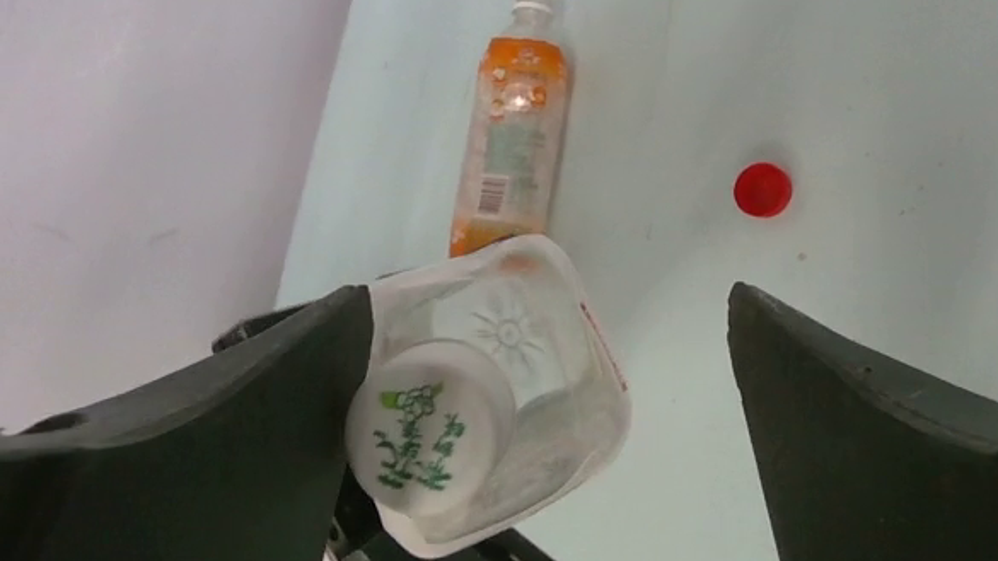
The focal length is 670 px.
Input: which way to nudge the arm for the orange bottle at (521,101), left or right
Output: Left
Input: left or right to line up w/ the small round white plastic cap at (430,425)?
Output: Left
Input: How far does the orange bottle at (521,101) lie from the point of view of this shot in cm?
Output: Around 48.3 cm
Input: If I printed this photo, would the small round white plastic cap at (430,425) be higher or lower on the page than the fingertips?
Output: Lower
